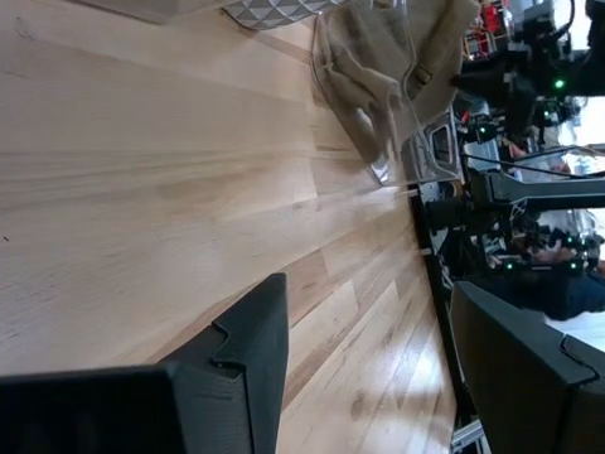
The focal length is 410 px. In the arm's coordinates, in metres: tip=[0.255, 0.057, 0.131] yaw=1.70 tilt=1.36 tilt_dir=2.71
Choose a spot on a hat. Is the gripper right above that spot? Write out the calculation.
Hat: pixel (378, 63)
Going straight down, the gripper lands at: (53, 360)
Error right in the image ≈ 0.169 m
Error up in the image ≈ 0.396 m
Image right, in the arm's axes = (cos(yaw), sin(yaw)) = (cos(1.70), sin(1.70)) = (-0.129, 0.992)
Image up, in the arm's axes = (-sin(yaw), cos(yaw)) = (-0.992, -0.129)
Move = error right * image right + error up * image up = 0.169 * (-0.129, 0.992) + 0.396 * (-0.992, -0.129) = (-0.415, 0.117) m
New position = tip + move = (0.255, 0.057) + (-0.415, 0.117) = (-0.160, 0.174) m
Distance to move = sqrt((-0.415)^2 + 0.117^2) = 0.431 m
Lined up (within 0.02 m)? 0.431 >= 0.02, so no
